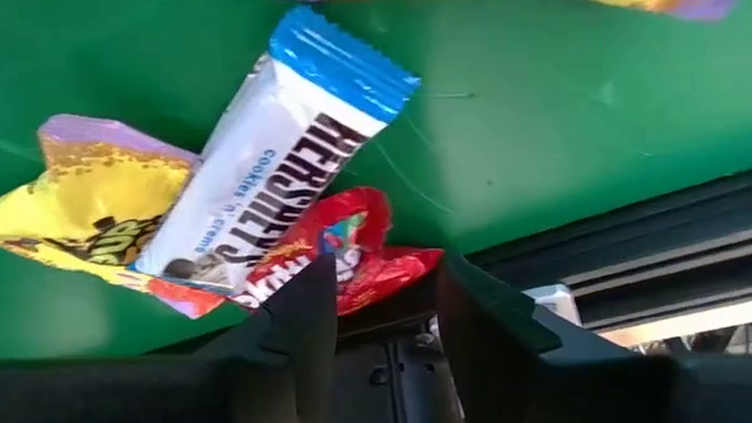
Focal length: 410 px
From the camera's viewpoint, should the yellow packet seen at <91, 205> be moved left or right to close the sideways gap to the white-and-blue bar seen at <275, 148>?
A. right
B. left
A.
A stop to keep the yellow packet seen at <91, 205> from being dragged toward the gripper should go on which side of the yellow packet seen at <91, 205>, right or left, in the camera's view?
A. left
B. right
B.
